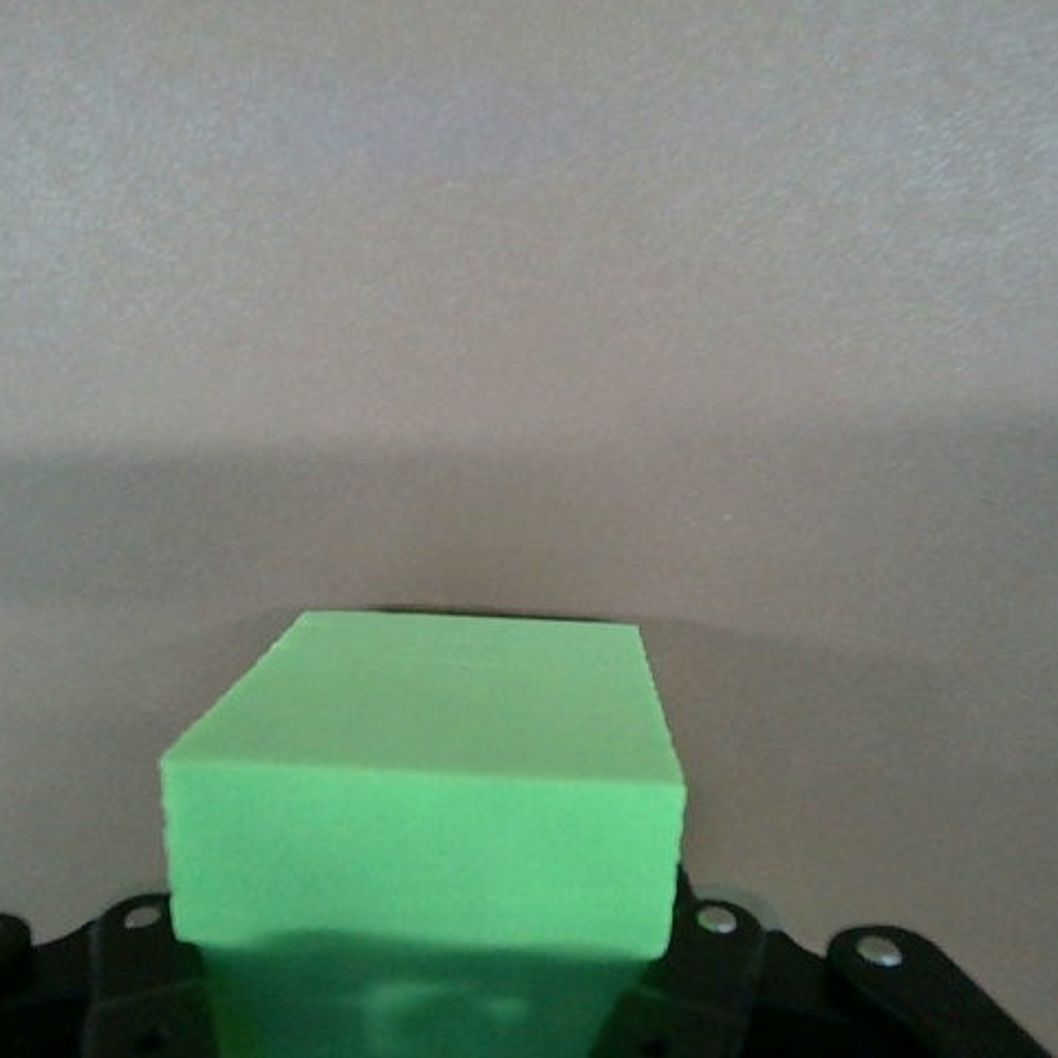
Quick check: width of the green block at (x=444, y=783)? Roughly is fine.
~6 cm
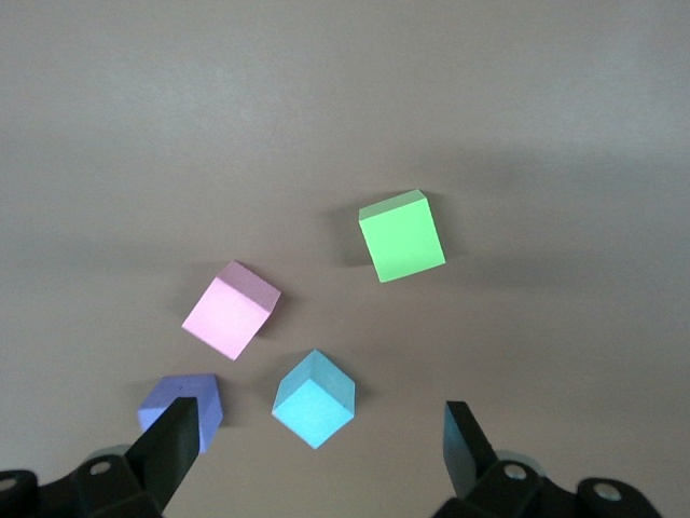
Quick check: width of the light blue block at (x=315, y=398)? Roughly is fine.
~8 cm
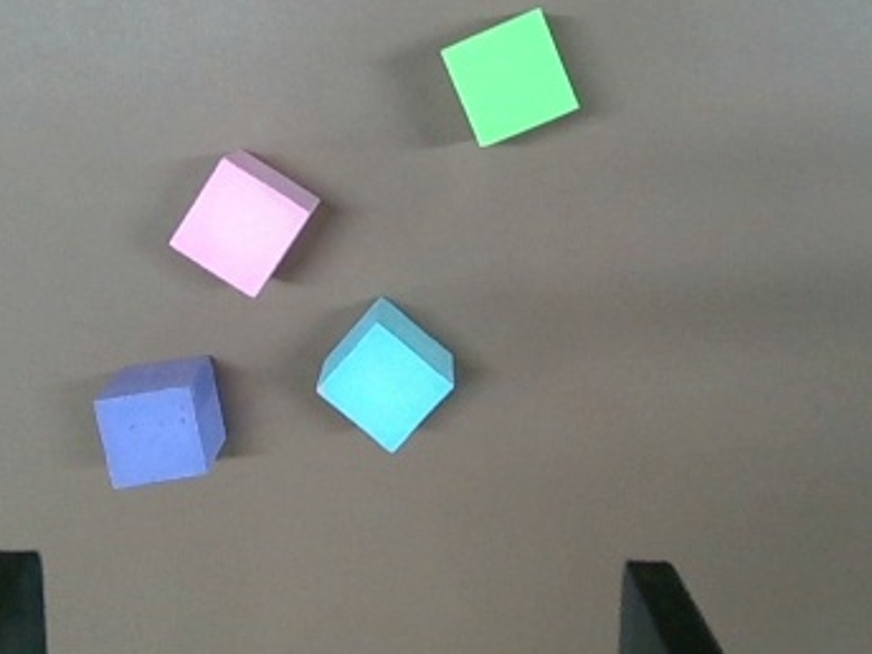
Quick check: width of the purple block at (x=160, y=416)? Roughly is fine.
~8 cm
